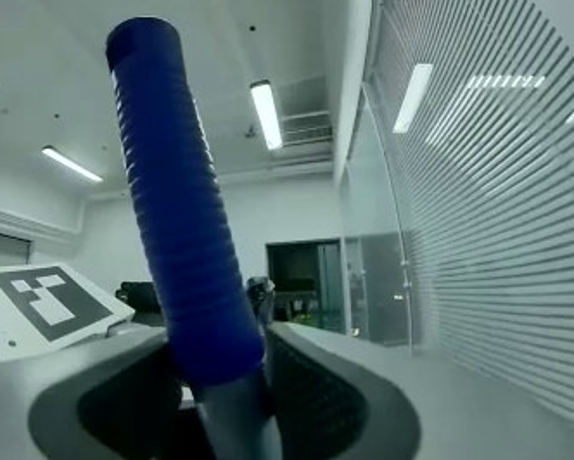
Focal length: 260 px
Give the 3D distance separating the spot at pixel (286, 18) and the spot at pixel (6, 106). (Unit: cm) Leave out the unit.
401
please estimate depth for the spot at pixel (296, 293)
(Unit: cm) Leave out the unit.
440
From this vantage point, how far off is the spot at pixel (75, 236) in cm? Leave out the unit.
425
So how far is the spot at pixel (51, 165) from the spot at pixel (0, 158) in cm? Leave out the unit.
109
